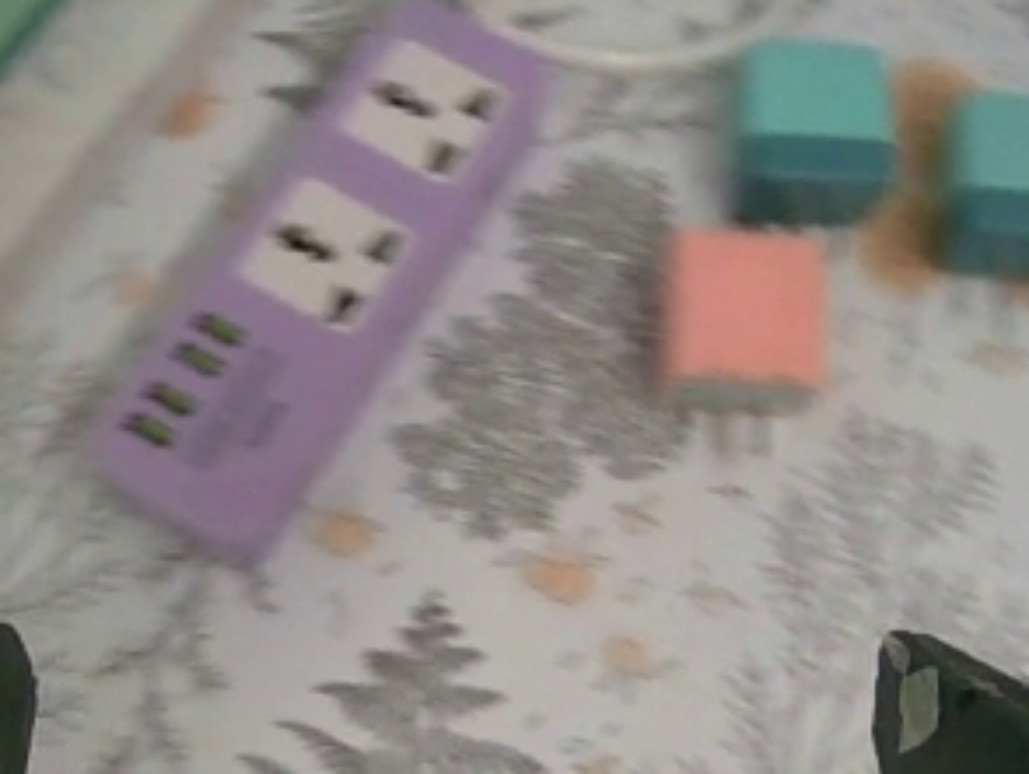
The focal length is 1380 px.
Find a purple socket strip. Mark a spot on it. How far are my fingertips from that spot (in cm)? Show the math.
Where the fingertips would meet: at (446, 655), depth ≈ 14.9 cm
Purple socket strip: at (327, 271), depth ≈ 35.3 cm
Forward = object depth - fingertip depth = 35.3 - 14.9 = 20.4 cm
Right of the fingertips ≈ -2.9 cm
Down from the fingertips ≈ -7.3 cm
Total distance = √(forward² + right² + down²) = √(20.4² + (-2.9)² + (-7.3)²) = 21.9 cm
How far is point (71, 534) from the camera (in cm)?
36.3
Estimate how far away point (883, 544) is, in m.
0.369
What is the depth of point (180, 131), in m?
0.397
